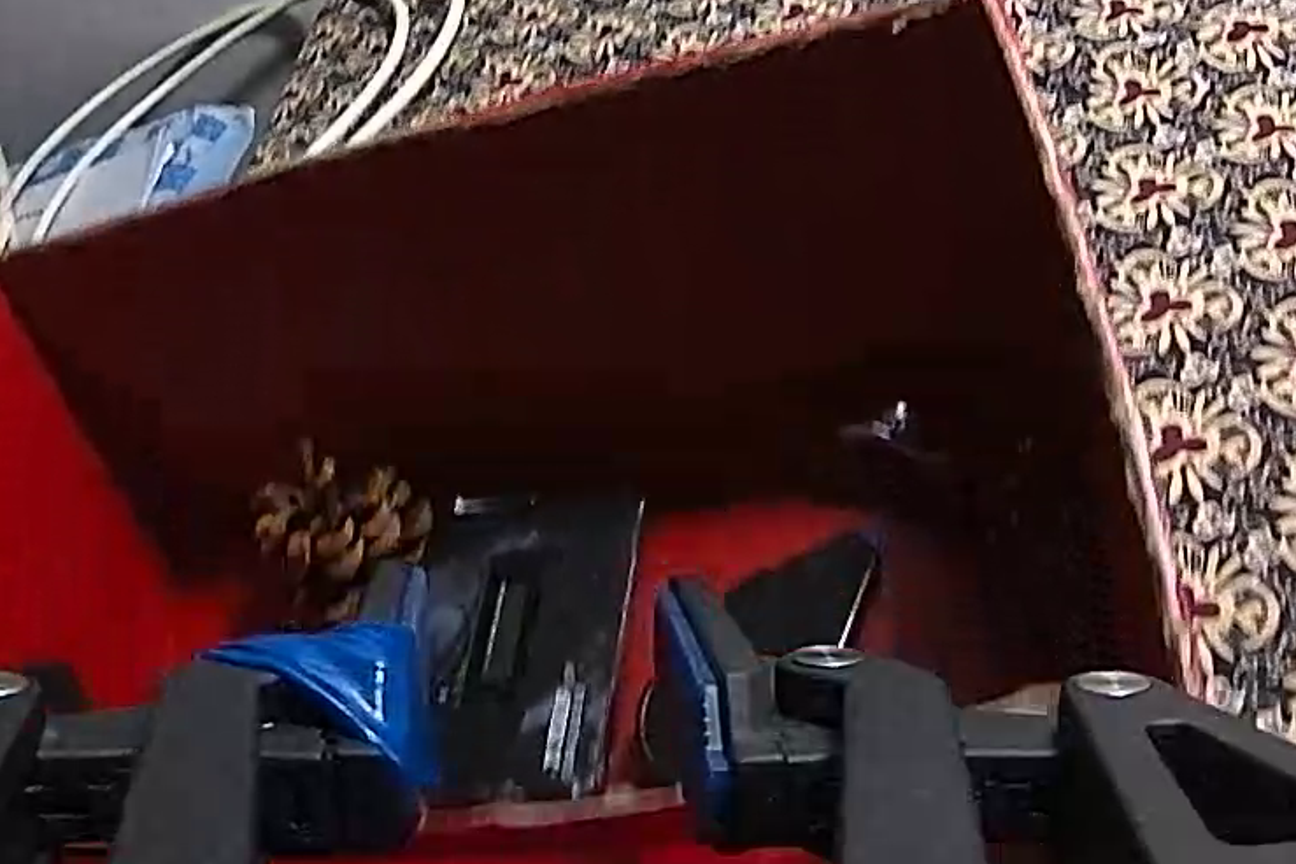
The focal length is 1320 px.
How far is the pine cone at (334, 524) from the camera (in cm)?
37.6
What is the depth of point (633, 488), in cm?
36.9
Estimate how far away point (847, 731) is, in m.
0.086
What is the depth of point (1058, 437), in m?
0.311
